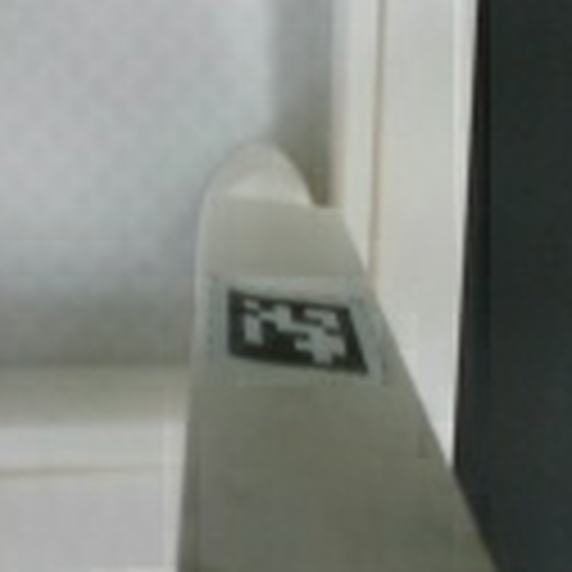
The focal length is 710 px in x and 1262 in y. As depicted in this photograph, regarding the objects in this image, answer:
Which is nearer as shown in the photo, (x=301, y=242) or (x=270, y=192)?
(x=301, y=242)

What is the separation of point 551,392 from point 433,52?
0.266ft

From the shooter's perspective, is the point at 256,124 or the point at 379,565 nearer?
the point at 379,565

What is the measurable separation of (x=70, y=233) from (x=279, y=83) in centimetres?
6.0

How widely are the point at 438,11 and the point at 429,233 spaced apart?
29 mm

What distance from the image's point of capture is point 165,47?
7.36 inches

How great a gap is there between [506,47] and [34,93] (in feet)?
0.41

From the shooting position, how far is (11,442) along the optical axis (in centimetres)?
17.0

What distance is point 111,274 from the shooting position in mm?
193

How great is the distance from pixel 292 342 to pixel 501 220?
11.7 centimetres

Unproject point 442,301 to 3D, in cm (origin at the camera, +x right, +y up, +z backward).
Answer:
(3.8, -0.2, -17.6)

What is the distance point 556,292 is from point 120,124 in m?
0.13

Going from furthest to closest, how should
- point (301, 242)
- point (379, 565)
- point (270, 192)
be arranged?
point (270, 192), point (301, 242), point (379, 565)

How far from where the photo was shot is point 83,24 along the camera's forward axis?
18.4cm

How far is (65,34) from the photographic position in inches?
7.22

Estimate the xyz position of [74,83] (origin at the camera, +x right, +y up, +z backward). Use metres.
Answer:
(-0.055, 0.030, -0.185)

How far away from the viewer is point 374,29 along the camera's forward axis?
16.7 cm

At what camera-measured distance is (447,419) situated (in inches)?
7.16

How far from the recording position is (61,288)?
0.19 m

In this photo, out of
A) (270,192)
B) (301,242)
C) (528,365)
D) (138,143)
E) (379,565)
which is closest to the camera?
(379,565)

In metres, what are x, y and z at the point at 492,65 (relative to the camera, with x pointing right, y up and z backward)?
(0.055, 0.033, -0.199)

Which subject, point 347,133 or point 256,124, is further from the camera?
point 256,124

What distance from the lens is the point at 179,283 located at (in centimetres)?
19.5
